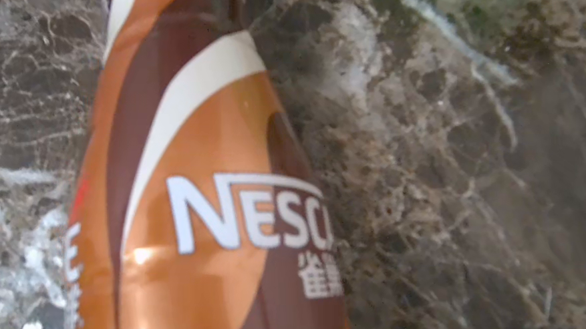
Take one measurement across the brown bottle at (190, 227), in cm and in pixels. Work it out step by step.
Actual size: about 4.6 cm
Edges: (69, 230), (331, 225)
Size in the image = sqrt((331 - 69)^2 + (230 - 225)^2) = 262 px
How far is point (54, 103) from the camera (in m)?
0.15
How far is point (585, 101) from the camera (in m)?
0.13
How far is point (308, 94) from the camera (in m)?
0.14
